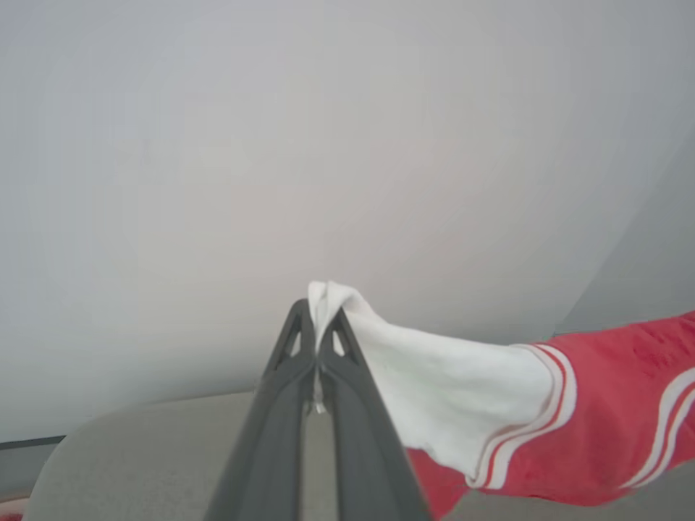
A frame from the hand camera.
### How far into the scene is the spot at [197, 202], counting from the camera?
About 436 millimetres.

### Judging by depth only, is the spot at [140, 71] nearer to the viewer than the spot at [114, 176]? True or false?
True.

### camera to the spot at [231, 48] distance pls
About 337 millimetres.

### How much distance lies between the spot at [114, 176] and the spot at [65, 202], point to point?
About 76 millimetres.

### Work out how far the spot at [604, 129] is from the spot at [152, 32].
About 546 millimetres.

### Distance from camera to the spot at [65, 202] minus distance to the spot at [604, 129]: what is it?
About -66 millimetres.

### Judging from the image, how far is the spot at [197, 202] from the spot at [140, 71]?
About 158 millimetres.

